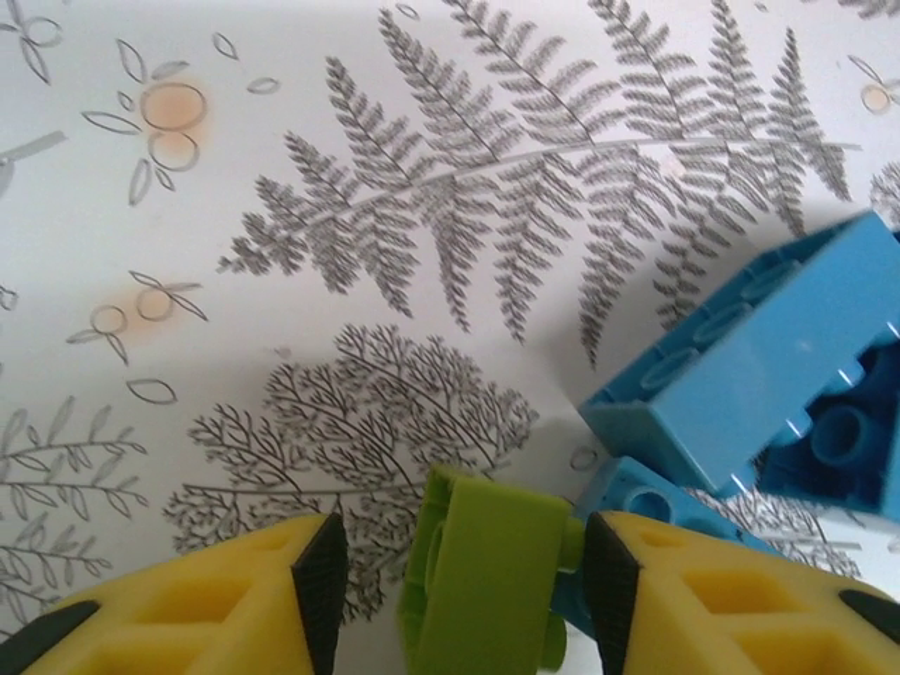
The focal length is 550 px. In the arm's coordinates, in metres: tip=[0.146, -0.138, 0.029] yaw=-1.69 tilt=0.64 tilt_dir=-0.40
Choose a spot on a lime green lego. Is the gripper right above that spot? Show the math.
Lime green lego: at (485, 577)
Spot straight below the gripper: (465, 538)
Error right in the picture ≈ 0.002 m
Error up in the picture ≈ -0.005 m
Picture right, in the arm's axes = (cos(yaw), sin(yaw)) = (cos(-1.69), sin(-1.69)) = (-0.119, -0.993)
Picture up, in the arm's axes = (-sin(yaw), cos(yaw)) = (0.993, -0.119)
Move = error right · picture right + error up · picture up = 0.002 · (-0.119, -0.993) + (-0.005) · (0.993, -0.119) = (-0.005, -0.001) m
Target = tip + move = (0.146, -0.138) + (-0.005, -0.001) = (0.141, -0.139) m
Distance to move = √((-0.005)² + (-0.001)²) = 0.005 m
Lined up (within 0.02 m)? 0.005 < 0.02, so yes
